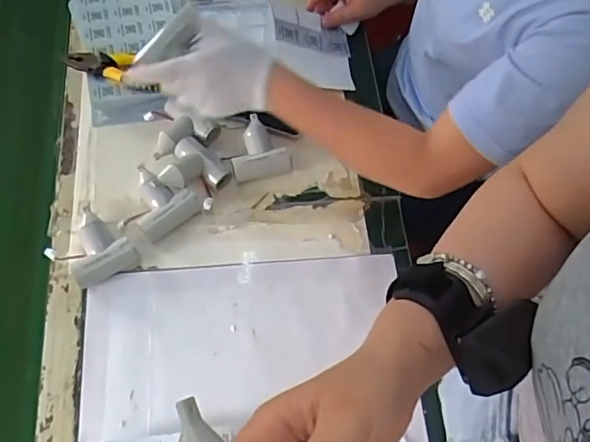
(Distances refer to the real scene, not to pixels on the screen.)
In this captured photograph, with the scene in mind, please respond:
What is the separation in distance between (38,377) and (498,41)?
63.5 centimetres

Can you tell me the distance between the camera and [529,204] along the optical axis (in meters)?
0.365

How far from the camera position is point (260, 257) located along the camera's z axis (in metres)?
0.670

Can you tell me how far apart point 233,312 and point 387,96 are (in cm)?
42.7

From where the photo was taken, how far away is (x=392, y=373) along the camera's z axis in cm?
27.7

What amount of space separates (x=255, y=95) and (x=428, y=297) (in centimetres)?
37.2

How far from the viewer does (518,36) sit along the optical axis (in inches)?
21.91

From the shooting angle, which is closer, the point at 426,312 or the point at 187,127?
the point at 426,312

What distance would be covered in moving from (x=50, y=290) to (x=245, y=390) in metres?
0.262

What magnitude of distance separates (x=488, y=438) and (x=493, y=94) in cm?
34.0

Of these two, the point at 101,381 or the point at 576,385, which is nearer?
the point at 576,385

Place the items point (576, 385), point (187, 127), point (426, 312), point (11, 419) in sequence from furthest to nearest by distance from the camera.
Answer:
1. point (187, 127)
2. point (11, 419)
3. point (426, 312)
4. point (576, 385)

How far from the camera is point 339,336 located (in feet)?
2.091

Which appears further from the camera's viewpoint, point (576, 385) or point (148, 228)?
point (148, 228)

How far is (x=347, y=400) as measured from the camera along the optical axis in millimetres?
251

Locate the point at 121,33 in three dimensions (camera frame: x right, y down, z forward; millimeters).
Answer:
(-245, -265, 755)

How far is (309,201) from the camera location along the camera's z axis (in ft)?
2.319

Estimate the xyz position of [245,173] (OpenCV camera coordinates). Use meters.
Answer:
(-0.065, -0.062, 0.697)

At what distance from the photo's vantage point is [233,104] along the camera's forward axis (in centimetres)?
62.4

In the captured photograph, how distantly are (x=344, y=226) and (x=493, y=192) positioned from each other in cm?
32.1

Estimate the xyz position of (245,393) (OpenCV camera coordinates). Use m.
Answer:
(-0.057, 0.197, 0.612)

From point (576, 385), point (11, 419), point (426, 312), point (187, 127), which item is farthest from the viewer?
point (187, 127)

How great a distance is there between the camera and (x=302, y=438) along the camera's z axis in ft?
0.865
